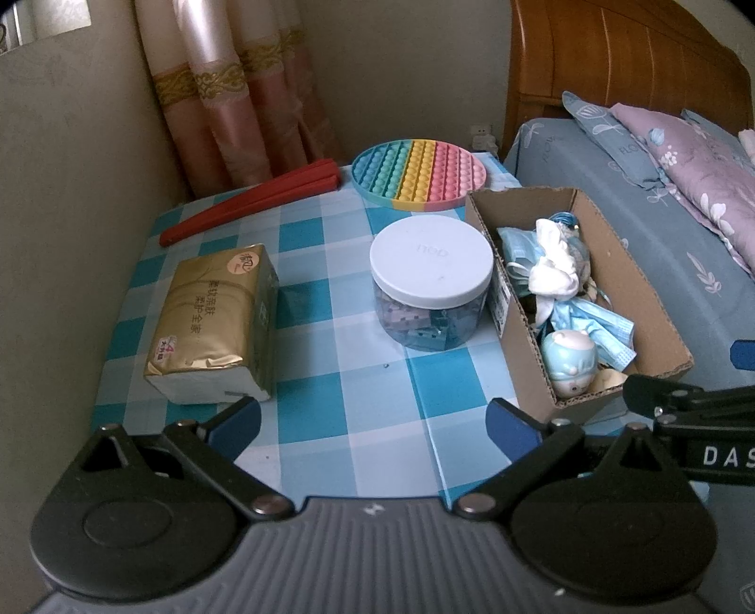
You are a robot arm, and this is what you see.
What's the minimum gripper opening that fits around the white-lidded jar at (x=431, y=265)? Reply in plain English. 0.087 metres
Looking at this photo, what's the depth of the gold tissue pack at (x=211, y=350)? Reply in plain English. 0.240 metres or so.
